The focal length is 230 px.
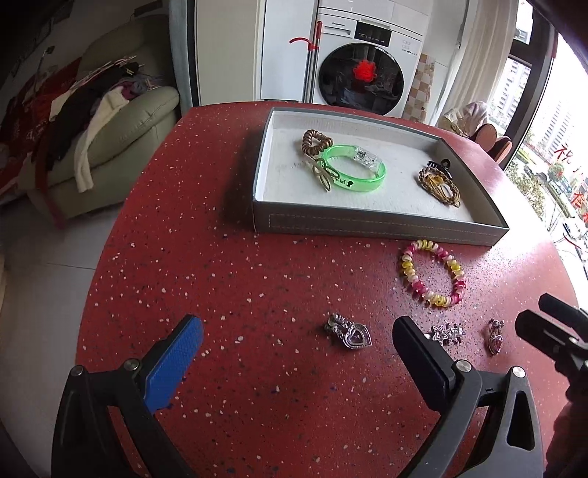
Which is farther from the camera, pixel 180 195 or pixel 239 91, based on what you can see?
pixel 239 91

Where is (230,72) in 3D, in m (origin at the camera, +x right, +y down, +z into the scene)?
(-0.277, -0.755, 0.708)

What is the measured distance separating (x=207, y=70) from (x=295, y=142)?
83.9cm

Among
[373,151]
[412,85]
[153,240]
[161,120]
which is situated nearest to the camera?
[153,240]

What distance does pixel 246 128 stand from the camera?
30.6cm

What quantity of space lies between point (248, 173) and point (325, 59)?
1121mm

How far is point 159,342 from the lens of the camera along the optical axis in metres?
0.078

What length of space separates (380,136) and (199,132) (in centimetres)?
28.7

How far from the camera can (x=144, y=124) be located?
0.559 meters

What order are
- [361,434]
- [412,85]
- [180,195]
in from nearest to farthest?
1. [361,434]
2. [180,195]
3. [412,85]

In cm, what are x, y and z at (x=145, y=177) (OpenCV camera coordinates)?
(-18.8, -9.2, 22.7)

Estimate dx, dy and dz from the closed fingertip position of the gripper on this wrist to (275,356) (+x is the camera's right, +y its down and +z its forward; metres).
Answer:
(-0.013, 0.032, 0.003)

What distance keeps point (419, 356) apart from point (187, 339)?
103mm

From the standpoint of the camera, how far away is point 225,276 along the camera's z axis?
0.534ft

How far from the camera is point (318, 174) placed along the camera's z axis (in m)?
0.230

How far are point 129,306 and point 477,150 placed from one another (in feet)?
2.420

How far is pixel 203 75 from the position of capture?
701 millimetres

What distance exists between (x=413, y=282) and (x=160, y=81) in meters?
1.284

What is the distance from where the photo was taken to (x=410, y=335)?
0.287ft

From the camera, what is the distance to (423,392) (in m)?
0.068

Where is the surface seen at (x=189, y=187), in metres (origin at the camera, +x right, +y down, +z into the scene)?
(-0.117, -0.070, 0.220)

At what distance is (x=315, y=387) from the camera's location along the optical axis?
123 millimetres

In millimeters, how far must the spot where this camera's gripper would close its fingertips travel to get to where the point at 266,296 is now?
33

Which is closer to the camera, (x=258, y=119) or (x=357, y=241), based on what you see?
(x=357, y=241)

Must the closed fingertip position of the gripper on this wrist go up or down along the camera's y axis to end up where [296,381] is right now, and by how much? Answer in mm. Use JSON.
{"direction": "down", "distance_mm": 46}

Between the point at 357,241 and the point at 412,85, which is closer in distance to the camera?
the point at 357,241

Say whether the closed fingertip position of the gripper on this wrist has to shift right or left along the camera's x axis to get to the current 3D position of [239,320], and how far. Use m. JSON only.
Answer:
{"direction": "left", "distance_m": 0.039}
